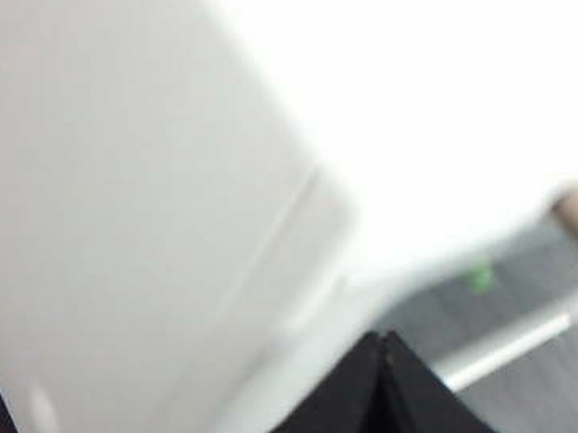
Depth-wise, of point (400, 199) and point (171, 285), the nearer is point (400, 199).
The range from the camera to point (334, 278) is 12.7cm.
The oven located at (101, 147) has a depth from the camera of 17.4cm.
